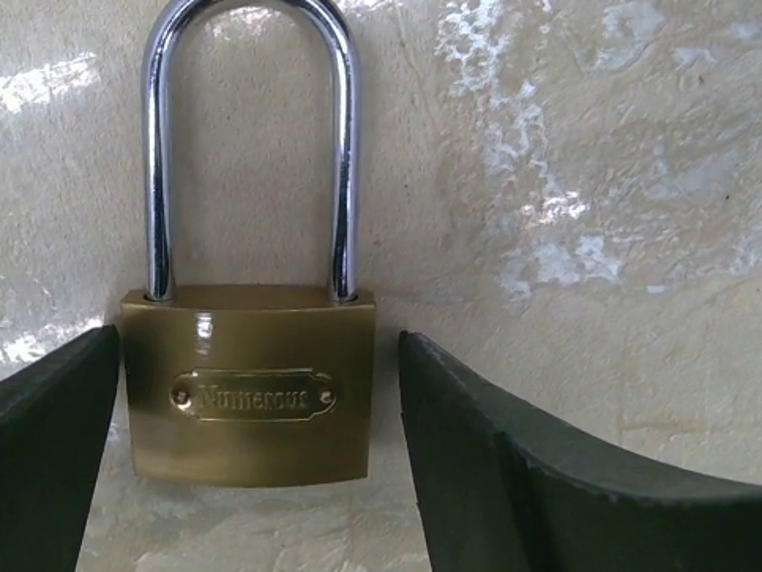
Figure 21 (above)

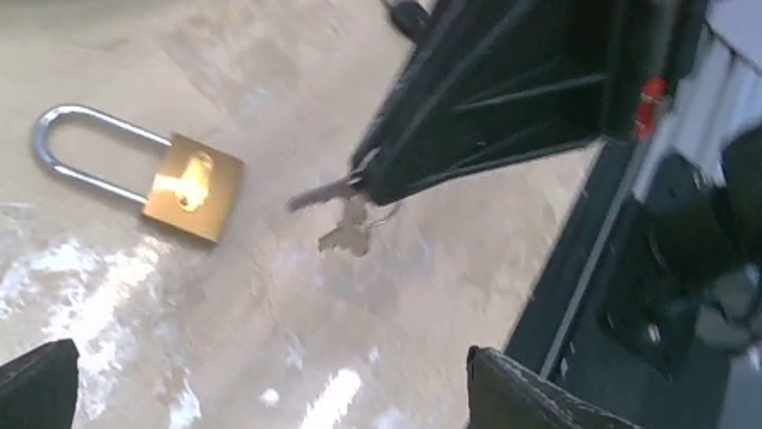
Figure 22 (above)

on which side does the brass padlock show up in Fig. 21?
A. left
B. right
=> A.
